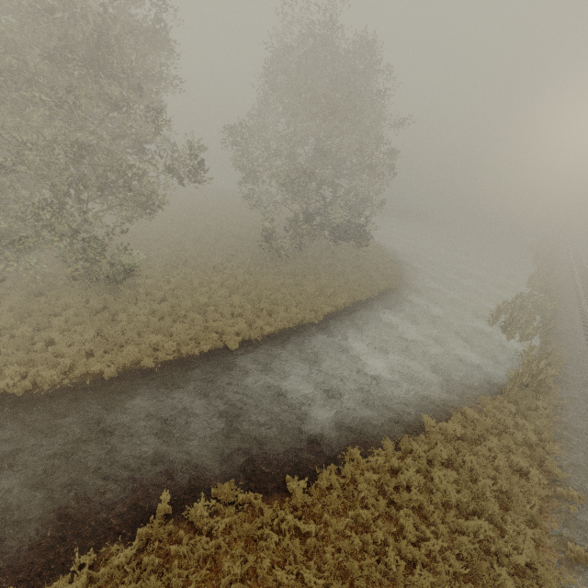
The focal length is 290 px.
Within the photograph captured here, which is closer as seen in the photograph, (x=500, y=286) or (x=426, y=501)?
(x=426, y=501)

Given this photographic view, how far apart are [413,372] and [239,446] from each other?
983cm

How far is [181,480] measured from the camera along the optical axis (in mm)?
8859

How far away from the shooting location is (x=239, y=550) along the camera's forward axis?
24.2 feet

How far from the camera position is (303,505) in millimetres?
8711

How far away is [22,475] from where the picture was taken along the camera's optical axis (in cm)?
837

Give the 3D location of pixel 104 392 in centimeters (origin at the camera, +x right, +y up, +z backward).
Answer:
(-725, -378, -1124)

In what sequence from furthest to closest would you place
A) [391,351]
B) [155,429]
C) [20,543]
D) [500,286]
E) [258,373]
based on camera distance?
[500,286], [391,351], [258,373], [155,429], [20,543]

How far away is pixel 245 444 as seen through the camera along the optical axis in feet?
33.7

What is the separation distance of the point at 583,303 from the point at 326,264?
23.7 m

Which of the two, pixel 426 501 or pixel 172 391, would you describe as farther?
pixel 172 391

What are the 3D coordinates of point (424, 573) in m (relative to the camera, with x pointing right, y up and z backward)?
(3.35, -7.16, -7.52)

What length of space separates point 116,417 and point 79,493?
256 centimetres

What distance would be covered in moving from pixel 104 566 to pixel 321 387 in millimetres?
8900

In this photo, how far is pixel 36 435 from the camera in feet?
30.9

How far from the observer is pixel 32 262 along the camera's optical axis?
47.1ft

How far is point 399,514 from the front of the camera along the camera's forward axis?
869cm

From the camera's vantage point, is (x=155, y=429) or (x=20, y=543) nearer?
(x=20, y=543)

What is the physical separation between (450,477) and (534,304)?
23.6 m

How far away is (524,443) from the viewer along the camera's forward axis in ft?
39.2

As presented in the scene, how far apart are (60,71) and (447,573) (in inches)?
853

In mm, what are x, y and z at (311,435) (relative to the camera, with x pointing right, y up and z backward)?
(671, -5280, -11008)

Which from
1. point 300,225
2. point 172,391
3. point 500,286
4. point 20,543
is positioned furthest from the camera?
point 500,286
